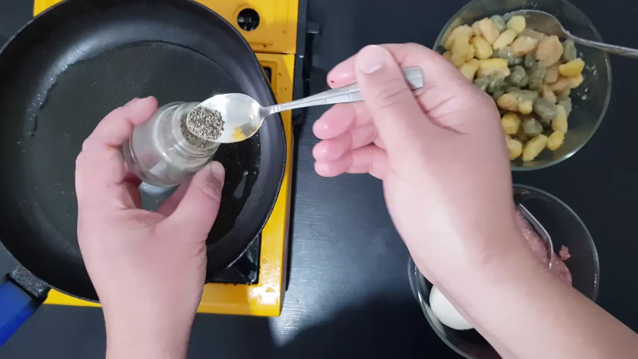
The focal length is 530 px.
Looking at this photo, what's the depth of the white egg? Depth: 413 millimetres.
